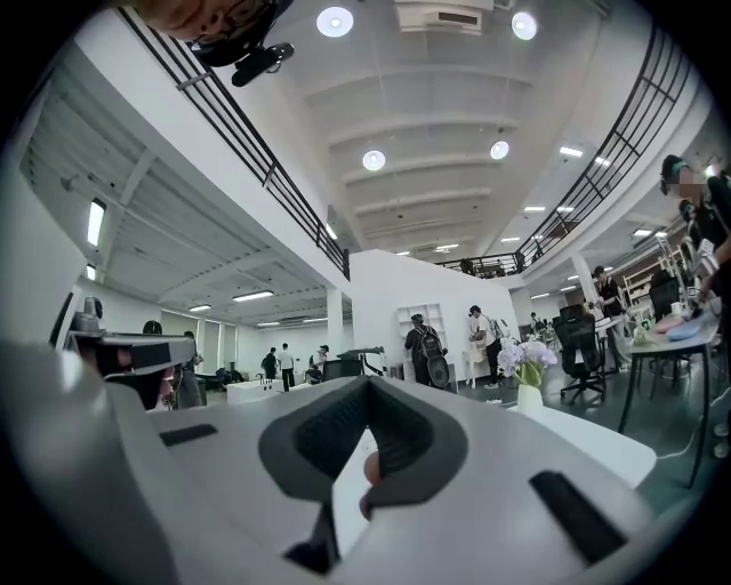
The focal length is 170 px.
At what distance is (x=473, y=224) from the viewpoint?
8265 mm

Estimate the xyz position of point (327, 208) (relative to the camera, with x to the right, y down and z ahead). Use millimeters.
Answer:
(-1210, -2427, 4798)

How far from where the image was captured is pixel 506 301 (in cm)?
394.1

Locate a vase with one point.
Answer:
[529,398]

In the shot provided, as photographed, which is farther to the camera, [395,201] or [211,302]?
[395,201]

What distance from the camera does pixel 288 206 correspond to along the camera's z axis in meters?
2.708

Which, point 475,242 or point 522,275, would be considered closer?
point 522,275

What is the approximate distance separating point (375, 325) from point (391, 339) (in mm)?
559

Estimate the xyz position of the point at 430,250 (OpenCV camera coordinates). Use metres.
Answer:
(3.700, -2.315, 9.780)

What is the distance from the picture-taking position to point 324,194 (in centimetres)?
452.0

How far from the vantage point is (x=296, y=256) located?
8.051ft

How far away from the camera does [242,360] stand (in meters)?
6.062

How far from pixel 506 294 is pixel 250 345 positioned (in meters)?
9.347

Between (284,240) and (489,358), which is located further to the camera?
(489,358)

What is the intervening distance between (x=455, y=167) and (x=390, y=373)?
727.9cm

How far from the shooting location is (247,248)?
2504 millimetres

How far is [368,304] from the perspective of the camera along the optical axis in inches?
180.99

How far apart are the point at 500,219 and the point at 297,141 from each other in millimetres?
8705
